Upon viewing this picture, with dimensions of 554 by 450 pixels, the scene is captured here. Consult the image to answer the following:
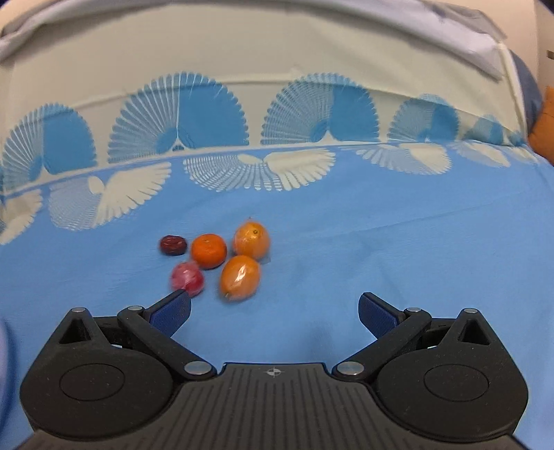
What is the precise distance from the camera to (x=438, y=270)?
0.232 meters

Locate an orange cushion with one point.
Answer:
(544, 125)

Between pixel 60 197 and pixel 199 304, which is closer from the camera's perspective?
pixel 199 304

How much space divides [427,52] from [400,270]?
612mm

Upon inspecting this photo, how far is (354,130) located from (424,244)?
0.346m

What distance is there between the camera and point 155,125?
0.417 m

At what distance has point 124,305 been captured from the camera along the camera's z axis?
213mm

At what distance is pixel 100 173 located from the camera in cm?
40.9

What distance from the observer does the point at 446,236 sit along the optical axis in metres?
0.274

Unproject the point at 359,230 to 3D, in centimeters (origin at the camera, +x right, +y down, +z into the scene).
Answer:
(9.8, -0.2, 29.1)

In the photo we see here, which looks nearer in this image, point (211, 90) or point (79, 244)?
point (79, 244)

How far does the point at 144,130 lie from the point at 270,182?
268mm

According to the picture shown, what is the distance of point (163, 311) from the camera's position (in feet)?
0.329

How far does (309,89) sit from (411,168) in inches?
9.92

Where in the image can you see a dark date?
(172, 244)

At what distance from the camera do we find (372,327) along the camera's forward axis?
0.375ft

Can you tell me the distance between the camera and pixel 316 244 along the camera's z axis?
0.275 metres

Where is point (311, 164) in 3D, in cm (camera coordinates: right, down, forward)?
(6.1, -11.3, 42.4)

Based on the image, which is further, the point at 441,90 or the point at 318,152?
the point at 441,90

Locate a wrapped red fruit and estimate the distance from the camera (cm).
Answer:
(187, 277), 21.9 cm
